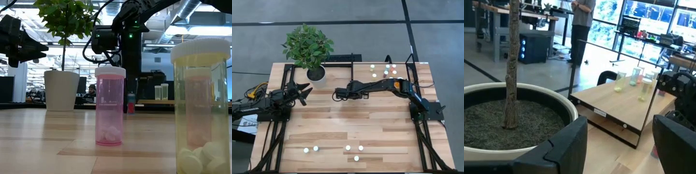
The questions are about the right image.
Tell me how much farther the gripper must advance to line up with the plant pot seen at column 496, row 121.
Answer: 7.0 cm
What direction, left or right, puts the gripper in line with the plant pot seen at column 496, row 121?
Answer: Left
